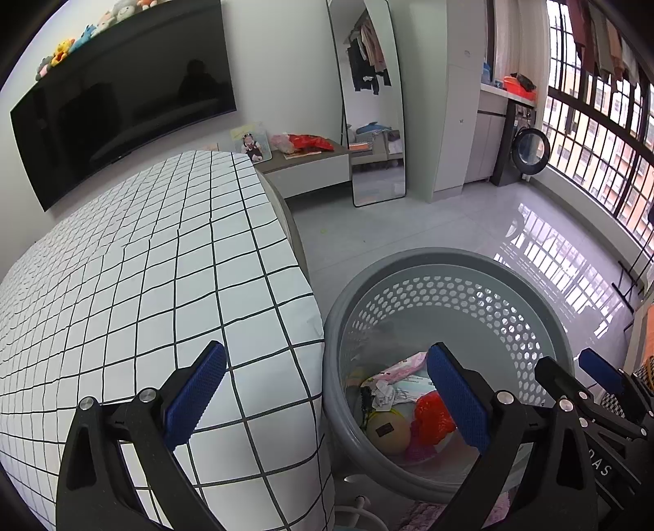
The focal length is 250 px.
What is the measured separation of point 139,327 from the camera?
0.18 metres

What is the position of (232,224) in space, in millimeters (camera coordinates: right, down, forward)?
(-111, -57, 275)

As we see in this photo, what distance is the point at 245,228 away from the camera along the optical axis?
26.8 centimetres

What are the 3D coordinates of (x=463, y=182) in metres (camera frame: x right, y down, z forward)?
(1.008, -0.676, 1.579)

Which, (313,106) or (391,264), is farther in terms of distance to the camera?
(313,106)

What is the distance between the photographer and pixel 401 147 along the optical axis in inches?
57.71

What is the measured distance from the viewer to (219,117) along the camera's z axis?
108.1cm

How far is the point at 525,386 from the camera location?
0.666ft

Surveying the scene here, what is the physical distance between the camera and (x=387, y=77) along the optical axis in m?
1.14

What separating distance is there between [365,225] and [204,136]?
106.8cm

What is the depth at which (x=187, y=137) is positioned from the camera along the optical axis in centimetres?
107.2

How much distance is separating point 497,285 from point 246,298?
0.917ft

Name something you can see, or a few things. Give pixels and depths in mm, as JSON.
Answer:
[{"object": "grid-patterned bed", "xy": [143, 266], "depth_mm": 241}]

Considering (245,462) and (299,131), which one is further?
(299,131)

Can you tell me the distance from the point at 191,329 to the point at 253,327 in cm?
5.6

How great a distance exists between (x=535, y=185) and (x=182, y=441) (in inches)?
120.96

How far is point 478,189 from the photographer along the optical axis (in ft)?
5.71
